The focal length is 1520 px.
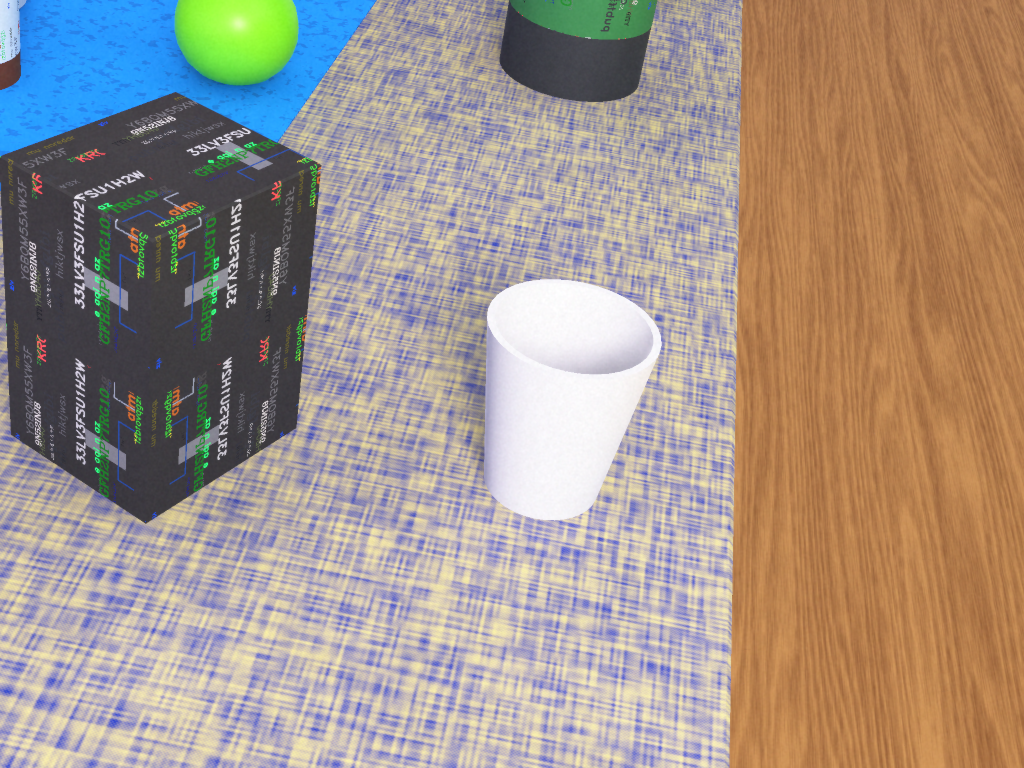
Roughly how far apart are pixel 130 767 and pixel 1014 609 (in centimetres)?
162.4

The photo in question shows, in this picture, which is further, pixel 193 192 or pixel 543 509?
pixel 543 509

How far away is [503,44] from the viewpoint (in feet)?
3.03

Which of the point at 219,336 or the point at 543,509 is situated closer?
the point at 219,336

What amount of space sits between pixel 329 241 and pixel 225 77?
0.503 ft

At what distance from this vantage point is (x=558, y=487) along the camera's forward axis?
0.57 metres

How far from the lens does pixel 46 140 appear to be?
0.52 meters

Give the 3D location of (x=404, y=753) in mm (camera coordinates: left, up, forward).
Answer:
(34, -118, 483)

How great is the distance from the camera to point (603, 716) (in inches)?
20.06

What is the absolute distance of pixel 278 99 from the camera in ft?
2.77

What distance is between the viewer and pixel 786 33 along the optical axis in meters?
3.38

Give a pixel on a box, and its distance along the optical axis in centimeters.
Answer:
(156, 297), 49.5 centimeters

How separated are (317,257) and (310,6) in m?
0.30

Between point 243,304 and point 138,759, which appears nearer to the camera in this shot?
point 138,759

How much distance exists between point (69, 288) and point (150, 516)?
8.9cm

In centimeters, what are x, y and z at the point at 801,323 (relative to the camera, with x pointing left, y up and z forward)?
(-45.4, 9.5, 237.6)

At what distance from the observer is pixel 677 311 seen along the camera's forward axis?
28.69 inches

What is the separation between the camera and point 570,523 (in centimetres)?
58.8
